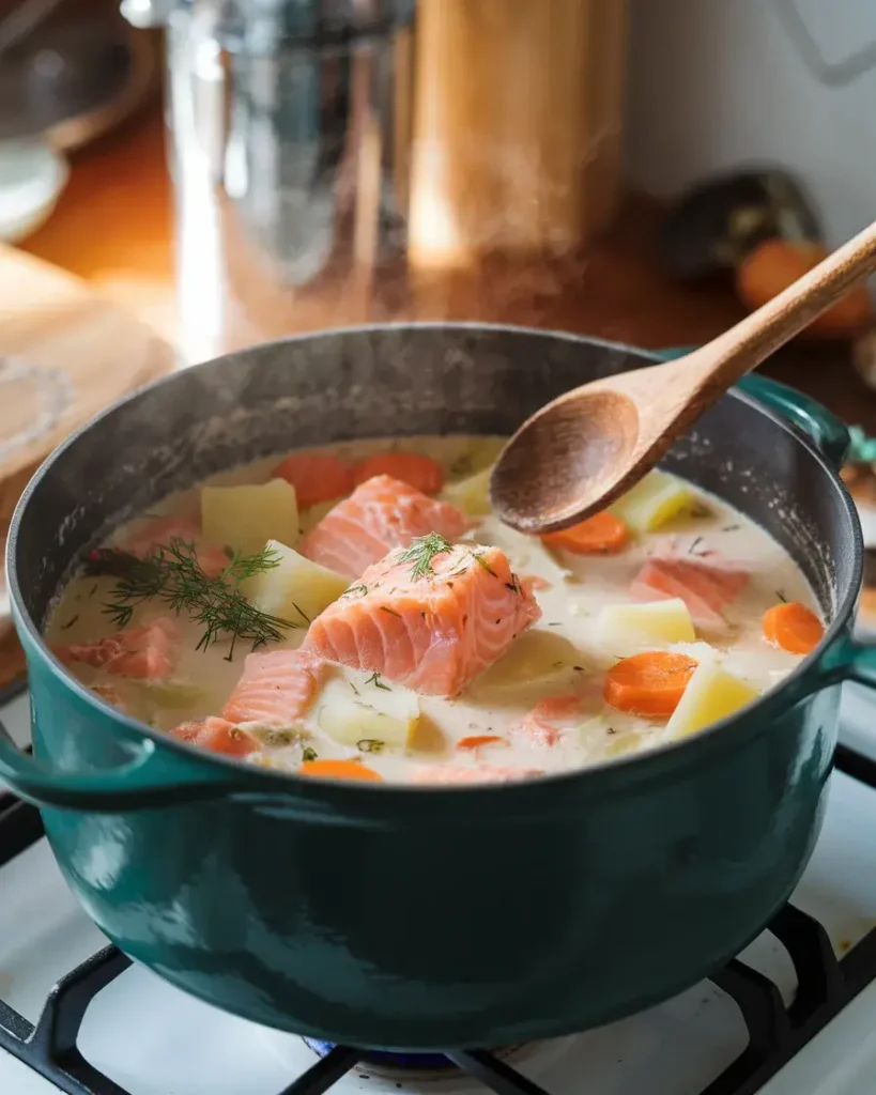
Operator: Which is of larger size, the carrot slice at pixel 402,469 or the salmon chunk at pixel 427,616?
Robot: The salmon chunk.
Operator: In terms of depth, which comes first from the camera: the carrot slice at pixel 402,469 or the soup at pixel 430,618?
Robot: The soup.
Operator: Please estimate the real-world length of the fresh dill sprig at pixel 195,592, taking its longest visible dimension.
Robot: 6.0 centimeters.
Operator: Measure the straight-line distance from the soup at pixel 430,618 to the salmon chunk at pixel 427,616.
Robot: 0.1 centimeters.
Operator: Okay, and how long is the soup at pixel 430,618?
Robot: 22.5 centimeters.
